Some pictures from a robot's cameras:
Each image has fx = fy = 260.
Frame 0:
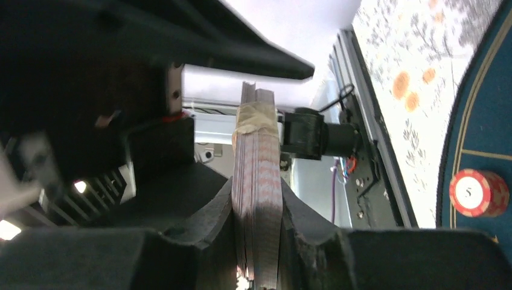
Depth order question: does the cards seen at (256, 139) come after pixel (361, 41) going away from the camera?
No

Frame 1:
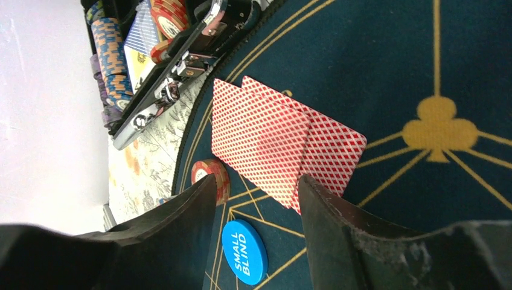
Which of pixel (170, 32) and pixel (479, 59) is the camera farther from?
Pixel (170, 32)

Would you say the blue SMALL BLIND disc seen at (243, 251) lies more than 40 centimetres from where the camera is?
No

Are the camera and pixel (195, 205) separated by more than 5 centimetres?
Yes

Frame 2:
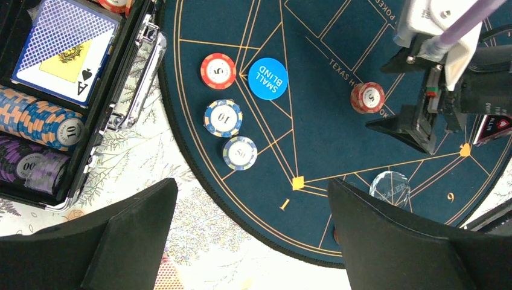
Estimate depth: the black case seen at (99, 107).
Approximately 24.9 centimetres

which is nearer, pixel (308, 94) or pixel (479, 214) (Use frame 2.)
Pixel (308, 94)

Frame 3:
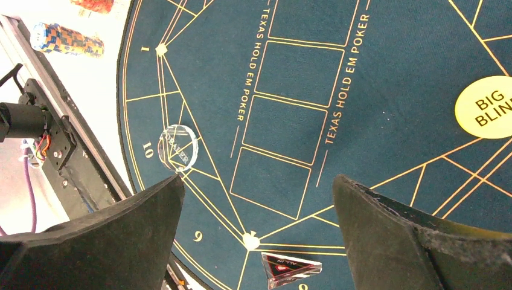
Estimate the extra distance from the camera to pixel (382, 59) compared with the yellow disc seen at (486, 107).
Approximately 3.7 centimetres

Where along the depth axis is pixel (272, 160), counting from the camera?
Approximately 29.8 centimetres

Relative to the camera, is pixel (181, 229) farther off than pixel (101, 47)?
No

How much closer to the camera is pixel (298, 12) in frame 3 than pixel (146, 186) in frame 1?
10.0 centimetres

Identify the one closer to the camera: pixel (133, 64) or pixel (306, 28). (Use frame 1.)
Pixel (306, 28)

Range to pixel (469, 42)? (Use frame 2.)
Approximately 17.7 centimetres

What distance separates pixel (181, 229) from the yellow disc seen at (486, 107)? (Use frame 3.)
Approximately 35.8 centimetres

